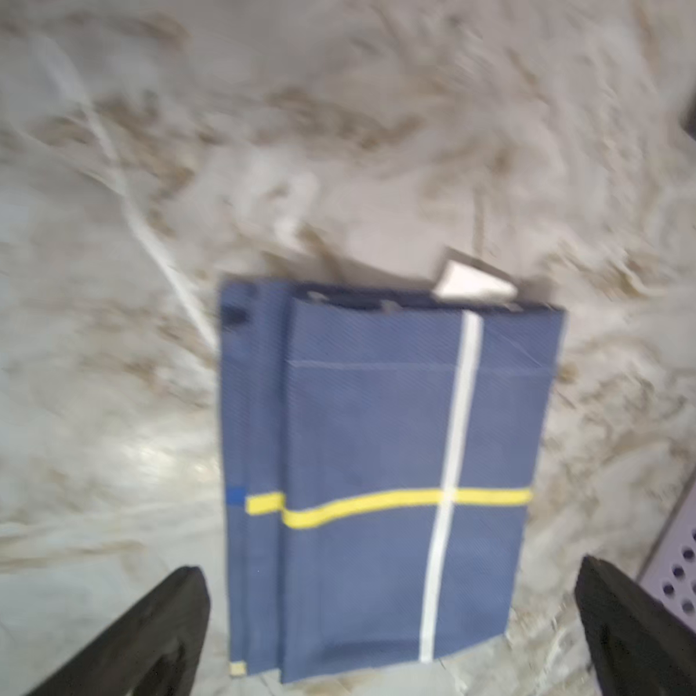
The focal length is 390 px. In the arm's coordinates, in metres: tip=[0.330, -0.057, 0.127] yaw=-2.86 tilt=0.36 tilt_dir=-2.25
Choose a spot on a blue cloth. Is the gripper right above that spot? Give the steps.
Blue cloth: at (339, 363)
Where the gripper would land: (331, 407)
Error right in the image ≈ 0.004 m
Error up in the image ≈ 0.021 m
Image right, in the arm's axes = (cos(yaw), sin(yaw)) = (cos(-2.86), sin(-2.86)) = (-0.961, -0.278)
Image up, in the arm's axes = (-sin(yaw), cos(yaw)) = (0.278, -0.961)
Move = error right × image right + error up × image up = 0.004 × (-0.961, -0.278) + 0.021 × (0.278, -0.961) = (0.002, -0.021) m
Goal = tip + move = (0.330, -0.057) + (0.002, -0.021) = (0.332, -0.078) m
Distance to move = √(0.002² + (-0.021)²) = 0.021 m
Lined up (within 0.02 m)? 0.021 ≥ 0.02, so no
